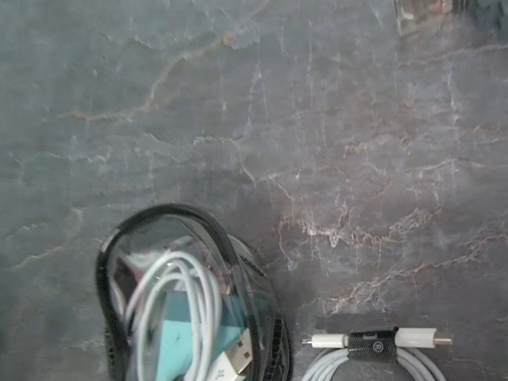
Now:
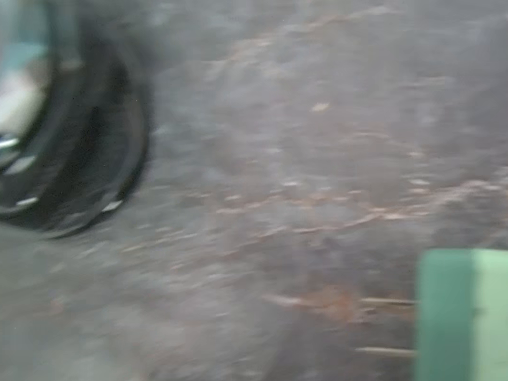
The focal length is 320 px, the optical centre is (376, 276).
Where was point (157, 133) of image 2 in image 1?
[294, 352]
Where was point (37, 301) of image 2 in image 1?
out of view
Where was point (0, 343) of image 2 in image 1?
out of view
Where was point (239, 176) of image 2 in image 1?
out of view
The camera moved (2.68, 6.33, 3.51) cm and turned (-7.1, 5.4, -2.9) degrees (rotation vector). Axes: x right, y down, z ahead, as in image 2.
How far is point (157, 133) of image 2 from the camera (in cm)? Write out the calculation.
Same point in image 1: (294, 352)
Lens distortion: small, but non-square pixels can throw off triangulation
Depth by eye ≈ 12.0 cm
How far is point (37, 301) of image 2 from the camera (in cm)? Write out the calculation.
Same point in image 1: out of view, so can't triangulate
Depth by eye ≈ 12.2 cm
